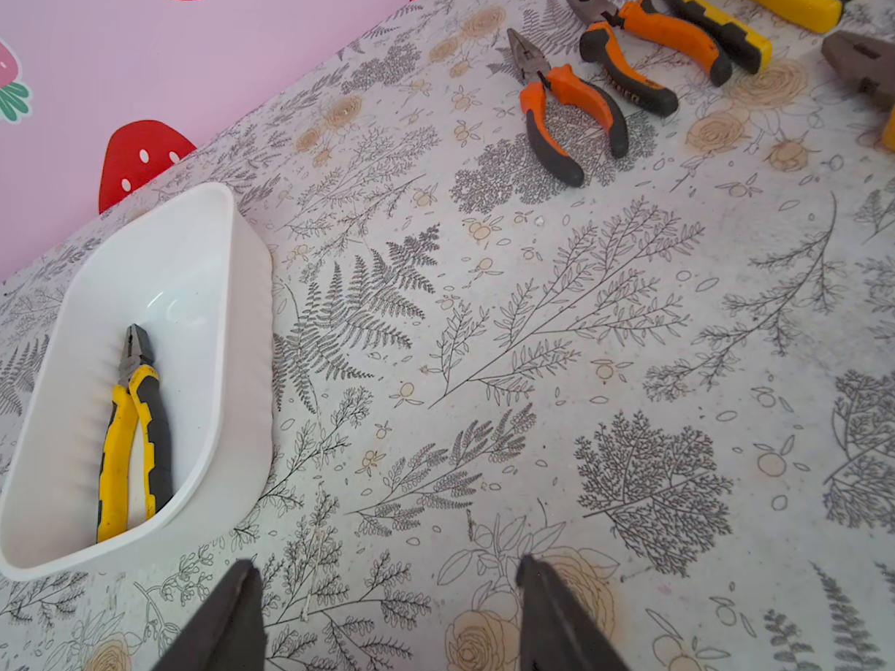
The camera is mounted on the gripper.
Aligning the TCP with the yellow-and-black pliers @ <139, 385> requires a shift to the left.
The approach-axis offset between the TCP and the white storage box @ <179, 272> is 318 mm.
In the photo, the white storage box is found to the left of the gripper.
In this image, the depth of the yellow-and-black pliers @ <139, 385> is roughly 354 mm.
